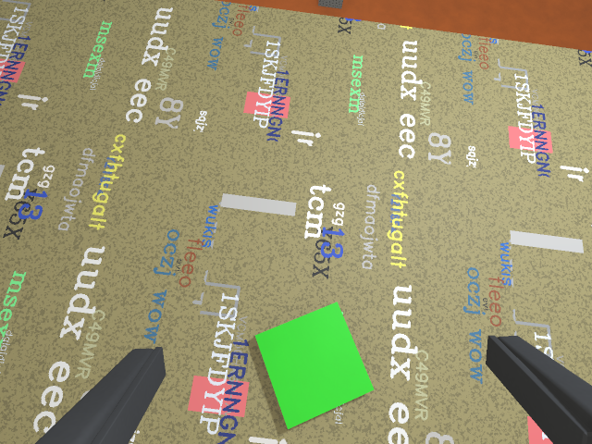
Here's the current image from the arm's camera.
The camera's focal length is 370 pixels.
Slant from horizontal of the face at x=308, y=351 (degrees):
0 deg
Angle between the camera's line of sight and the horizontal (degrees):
72 deg
